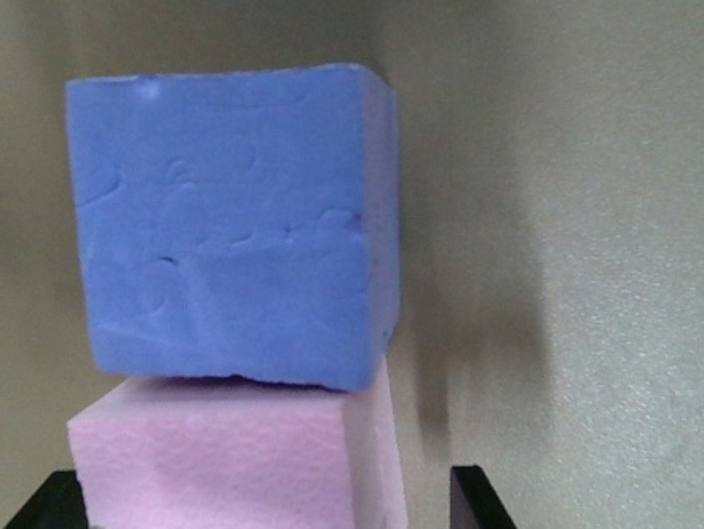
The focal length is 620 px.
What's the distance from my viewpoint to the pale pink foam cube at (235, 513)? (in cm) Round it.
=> 12cm
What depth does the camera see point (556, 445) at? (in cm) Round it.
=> 17cm
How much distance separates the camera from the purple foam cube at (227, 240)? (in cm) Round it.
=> 12cm
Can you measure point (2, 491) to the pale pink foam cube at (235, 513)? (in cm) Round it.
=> 13cm
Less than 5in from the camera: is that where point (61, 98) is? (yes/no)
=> no
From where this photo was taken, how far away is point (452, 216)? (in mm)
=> 164mm
